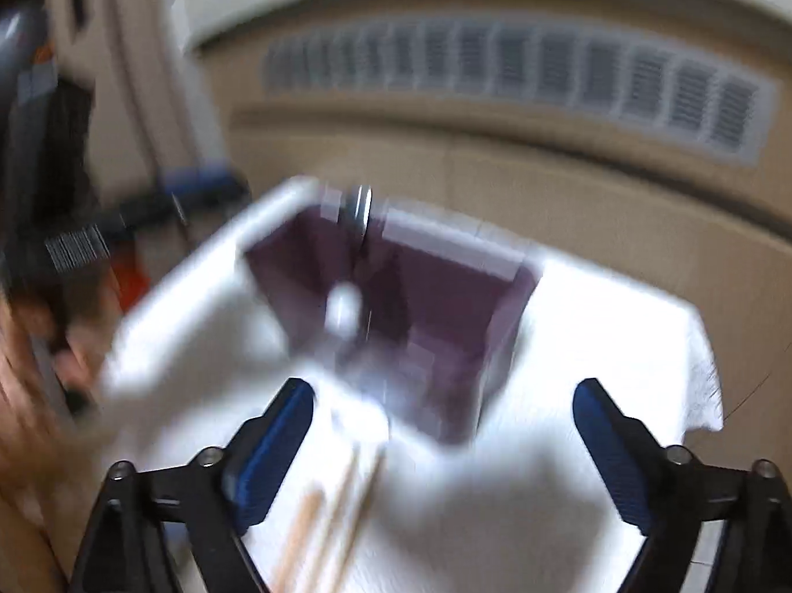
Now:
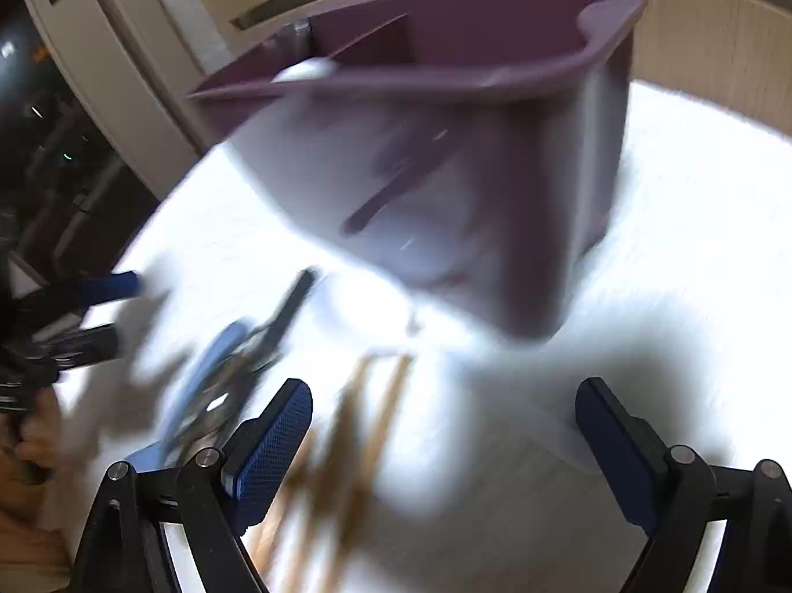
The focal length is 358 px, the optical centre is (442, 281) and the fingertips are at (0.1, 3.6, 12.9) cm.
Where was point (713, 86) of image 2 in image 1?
[615, 254]
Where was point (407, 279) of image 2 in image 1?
[384, 404]
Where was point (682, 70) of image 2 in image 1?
[592, 244]
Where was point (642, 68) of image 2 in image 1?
[559, 240]
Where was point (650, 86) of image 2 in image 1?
[563, 257]
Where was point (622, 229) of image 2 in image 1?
[519, 377]
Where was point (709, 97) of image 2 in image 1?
[609, 265]
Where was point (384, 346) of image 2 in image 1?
[366, 442]
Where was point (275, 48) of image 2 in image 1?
[303, 226]
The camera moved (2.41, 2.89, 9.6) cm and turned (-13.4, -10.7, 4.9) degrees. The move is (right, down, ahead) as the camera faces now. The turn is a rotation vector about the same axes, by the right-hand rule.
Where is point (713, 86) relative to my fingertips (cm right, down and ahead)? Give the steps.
In image 1: (615, 254)
Lens distortion: too large to triangulate
Depth ~ 16.8 cm
Right of the camera ~ 19.1 cm
Down from the camera ~ -13.8 cm
From the fingertips = (right, down, depth) - fingertips = (19.1, -13.8, 16.8) - (0.1, 3.6, 12.9) = (19.0, -17.4, 3.9) cm
Between the fingers? no
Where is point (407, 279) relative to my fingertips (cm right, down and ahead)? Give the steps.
In image 1: (384, 404)
Lens distortion: small
With the camera's turn undone = (384, 404) rotated by (13.4, 10.7, -4.9) degrees = (459, 316)
Disparity in x = 459 - 407 = 52 px
Pixels from centre = 459 - 442 = 17 px
Depth = (focal length * move right - pixels from centre * move ahead) / disparity = (358 * 2.41 - 17 * 9.6) / 52 = (862.78 - 163.2) / 52 = 699.58 / 52 = 13.5 cm
Right of the camera = (x - centre x) * depth / focal length = (407 - 442) * 13.5 / 358 = -1.3 cm
Down from the camera = (y - centre y) * depth / focal length = (279 - 281) * 13.5 / 358 = -0.1 cm
From the fingertips = (right, down, depth) - fingertips = (-1.3, -0.1, 13.5) - (0.1, 3.6, 12.9) = (-1.4, -3.7, 0.6) cm
Between the fingers? no
